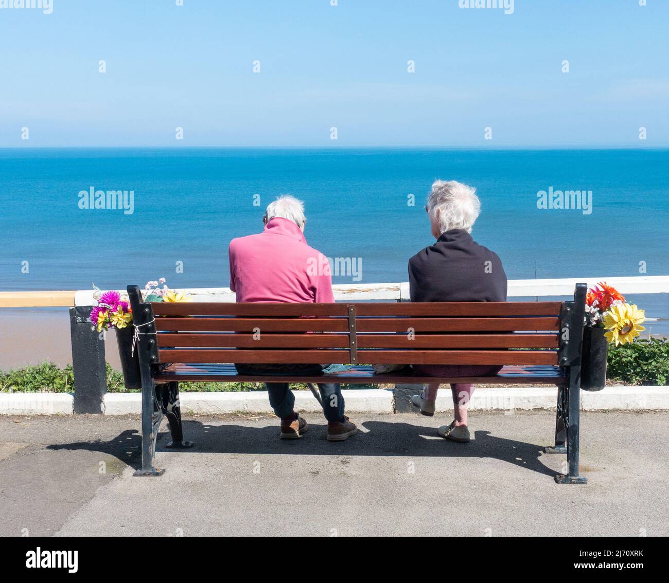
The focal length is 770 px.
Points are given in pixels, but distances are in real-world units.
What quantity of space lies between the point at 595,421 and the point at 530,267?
23.4 meters

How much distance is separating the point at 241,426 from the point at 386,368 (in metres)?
1.38

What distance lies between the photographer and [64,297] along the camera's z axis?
5520 millimetres

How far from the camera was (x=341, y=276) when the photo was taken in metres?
22.5

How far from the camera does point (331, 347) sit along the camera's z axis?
4.25 metres

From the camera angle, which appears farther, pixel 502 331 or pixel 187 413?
pixel 187 413

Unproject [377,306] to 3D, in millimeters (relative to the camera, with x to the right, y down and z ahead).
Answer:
(233, 79, 4141)

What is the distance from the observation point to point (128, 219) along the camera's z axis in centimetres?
4812

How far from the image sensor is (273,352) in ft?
14.1

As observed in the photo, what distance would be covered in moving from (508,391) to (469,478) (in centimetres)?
136

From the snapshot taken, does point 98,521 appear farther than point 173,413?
No

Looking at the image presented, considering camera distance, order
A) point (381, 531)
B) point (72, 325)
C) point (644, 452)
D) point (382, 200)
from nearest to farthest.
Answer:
point (381, 531)
point (644, 452)
point (72, 325)
point (382, 200)

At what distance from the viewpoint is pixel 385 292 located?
555 cm

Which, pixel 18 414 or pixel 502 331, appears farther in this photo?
pixel 18 414

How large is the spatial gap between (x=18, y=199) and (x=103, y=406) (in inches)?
2637

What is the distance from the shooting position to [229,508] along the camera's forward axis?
12.9ft

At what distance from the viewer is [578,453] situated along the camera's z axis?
13.6 ft

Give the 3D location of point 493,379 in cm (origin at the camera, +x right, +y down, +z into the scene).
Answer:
(87, 49, 425)

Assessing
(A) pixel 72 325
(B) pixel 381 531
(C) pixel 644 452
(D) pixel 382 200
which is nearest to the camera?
(B) pixel 381 531

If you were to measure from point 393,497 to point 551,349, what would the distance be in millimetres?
1345

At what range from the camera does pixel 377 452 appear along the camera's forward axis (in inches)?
186

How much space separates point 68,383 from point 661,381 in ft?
15.3

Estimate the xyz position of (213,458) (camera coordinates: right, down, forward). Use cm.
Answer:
(-73, 101, 466)
